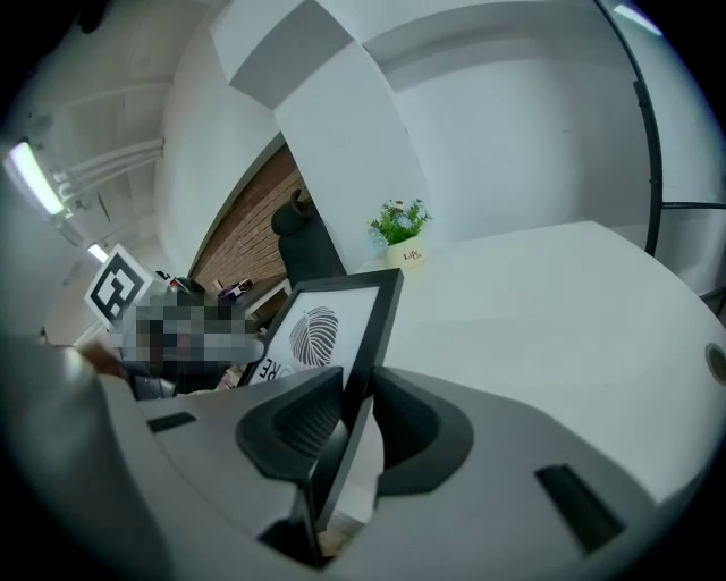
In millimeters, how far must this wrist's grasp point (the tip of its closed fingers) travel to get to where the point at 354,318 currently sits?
48

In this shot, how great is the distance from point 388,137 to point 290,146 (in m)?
0.39

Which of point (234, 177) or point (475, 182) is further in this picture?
point (234, 177)

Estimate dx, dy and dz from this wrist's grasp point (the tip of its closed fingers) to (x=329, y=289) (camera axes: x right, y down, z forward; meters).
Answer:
(-0.029, -0.050, 0.079)

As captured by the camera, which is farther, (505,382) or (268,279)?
(268,279)

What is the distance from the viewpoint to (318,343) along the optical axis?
0.15m

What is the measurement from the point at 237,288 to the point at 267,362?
1.50 metres

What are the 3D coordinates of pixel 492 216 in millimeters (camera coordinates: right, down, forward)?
(382, -208, 412)

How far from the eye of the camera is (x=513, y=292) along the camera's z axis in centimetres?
23.4

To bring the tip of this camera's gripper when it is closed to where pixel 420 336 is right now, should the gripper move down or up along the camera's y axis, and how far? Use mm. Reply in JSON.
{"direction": "down", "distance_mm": 22}

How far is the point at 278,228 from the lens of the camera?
85.9 cm

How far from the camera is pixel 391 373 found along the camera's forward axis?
3.88 inches

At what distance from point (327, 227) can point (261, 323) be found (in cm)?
70.5

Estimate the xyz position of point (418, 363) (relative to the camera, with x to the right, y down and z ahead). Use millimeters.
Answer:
(73, 100, 208)

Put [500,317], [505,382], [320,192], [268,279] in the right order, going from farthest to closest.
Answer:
[268,279] > [320,192] > [500,317] > [505,382]

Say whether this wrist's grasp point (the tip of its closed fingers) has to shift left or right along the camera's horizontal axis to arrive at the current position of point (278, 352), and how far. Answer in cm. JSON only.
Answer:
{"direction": "left", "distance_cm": 8.0}

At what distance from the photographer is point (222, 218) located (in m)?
1.22

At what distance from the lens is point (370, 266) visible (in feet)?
1.97

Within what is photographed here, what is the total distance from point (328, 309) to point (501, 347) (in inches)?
8.44

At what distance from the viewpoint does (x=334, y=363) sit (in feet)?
0.43

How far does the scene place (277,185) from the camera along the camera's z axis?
86.5 cm

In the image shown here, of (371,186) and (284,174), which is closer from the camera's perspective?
(371,186)

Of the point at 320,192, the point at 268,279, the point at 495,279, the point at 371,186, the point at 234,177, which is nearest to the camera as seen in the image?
the point at 495,279

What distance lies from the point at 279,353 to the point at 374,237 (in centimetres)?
33.1

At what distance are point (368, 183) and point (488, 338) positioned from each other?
52.6 centimetres

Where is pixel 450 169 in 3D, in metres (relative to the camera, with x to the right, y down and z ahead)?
(0.246, -0.328, 0.393)

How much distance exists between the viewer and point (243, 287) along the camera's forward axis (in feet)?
4.40
